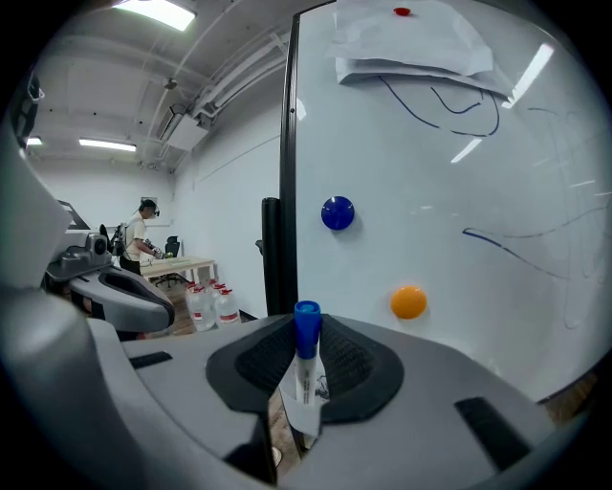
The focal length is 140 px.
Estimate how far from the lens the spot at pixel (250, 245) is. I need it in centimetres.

155.3 centimetres

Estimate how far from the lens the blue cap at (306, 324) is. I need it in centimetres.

9.5 centimetres

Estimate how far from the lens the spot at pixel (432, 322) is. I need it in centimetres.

9.3 centimetres

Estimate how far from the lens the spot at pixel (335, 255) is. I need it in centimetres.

13.2 centimetres

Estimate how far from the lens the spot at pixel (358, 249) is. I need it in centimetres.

12.2 centimetres

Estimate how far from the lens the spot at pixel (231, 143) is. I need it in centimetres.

169.6 centimetres

